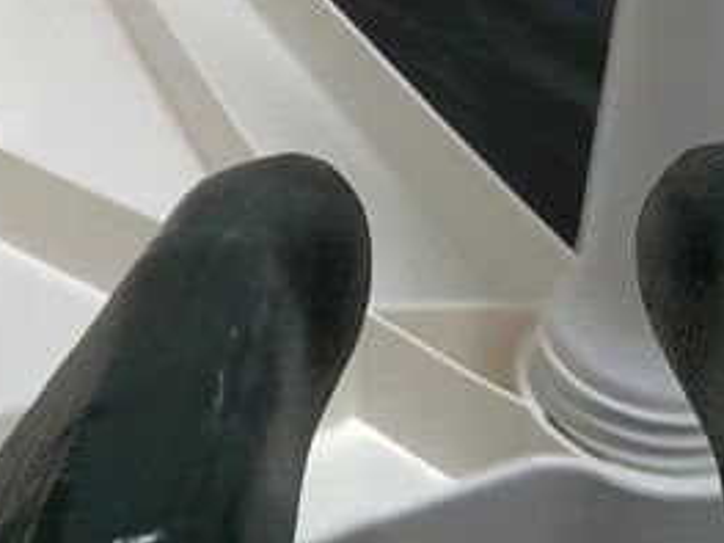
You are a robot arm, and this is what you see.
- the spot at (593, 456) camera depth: 0.198 metres
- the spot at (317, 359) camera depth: 0.084 metres
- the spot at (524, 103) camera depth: 0.334 metres
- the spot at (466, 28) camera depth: 0.382 metres
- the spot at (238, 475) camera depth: 0.063 metres
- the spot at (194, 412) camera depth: 0.064 metres
